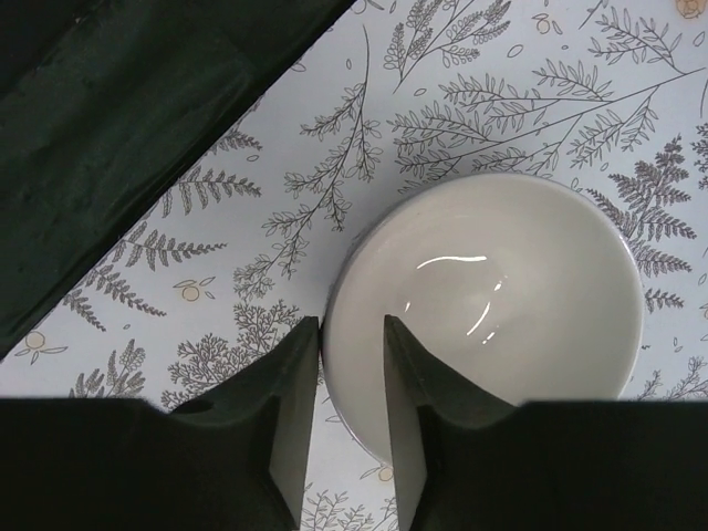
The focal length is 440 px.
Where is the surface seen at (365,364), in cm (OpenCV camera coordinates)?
(0.4, 3.7, 17.3)

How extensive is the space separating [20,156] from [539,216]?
0.208m

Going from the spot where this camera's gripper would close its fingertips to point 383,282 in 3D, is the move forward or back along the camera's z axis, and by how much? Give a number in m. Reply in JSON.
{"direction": "forward", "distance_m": 0.028}

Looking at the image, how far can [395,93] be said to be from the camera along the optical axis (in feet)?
0.630

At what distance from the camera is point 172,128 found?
183mm

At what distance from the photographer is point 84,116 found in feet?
0.584

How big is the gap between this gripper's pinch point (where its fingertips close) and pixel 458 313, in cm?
6.2

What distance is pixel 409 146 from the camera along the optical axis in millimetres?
198

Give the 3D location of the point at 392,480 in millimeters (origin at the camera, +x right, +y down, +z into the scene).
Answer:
(20, 114, 234)

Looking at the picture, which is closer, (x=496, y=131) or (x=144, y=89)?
(x=144, y=89)

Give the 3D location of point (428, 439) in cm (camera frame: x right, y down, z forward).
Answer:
(1.0, 2.2, 5.7)

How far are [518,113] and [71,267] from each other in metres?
0.214

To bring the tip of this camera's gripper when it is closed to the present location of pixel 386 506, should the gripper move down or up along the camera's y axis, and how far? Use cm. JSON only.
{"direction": "down", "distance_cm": 11.0}

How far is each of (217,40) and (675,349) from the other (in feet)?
0.917

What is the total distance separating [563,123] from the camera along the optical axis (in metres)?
0.204

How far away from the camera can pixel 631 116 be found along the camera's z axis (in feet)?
0.681

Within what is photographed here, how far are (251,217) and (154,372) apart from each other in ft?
0.288

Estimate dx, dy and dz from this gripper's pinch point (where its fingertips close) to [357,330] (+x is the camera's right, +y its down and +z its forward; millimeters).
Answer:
(3, 4, 20)

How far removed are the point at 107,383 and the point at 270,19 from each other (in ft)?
0.588

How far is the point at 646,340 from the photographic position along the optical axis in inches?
9.26

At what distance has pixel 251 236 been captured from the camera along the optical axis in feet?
0.648

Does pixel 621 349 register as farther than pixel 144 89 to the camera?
No

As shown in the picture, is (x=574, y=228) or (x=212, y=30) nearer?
(x=574, y=228)

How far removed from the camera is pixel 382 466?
231mm
